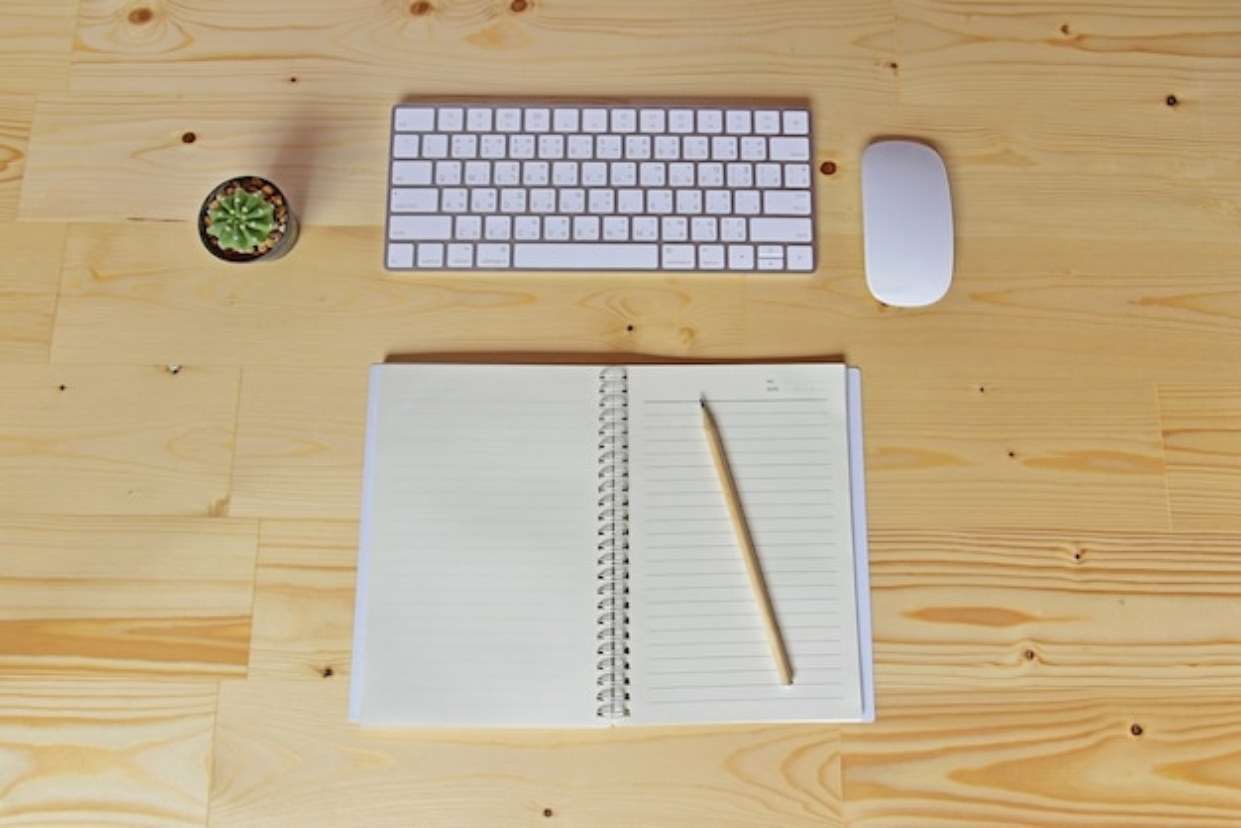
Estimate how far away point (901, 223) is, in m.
0.78
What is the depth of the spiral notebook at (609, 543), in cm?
73.7
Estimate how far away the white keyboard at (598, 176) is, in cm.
79.9
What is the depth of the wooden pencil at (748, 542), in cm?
73.3
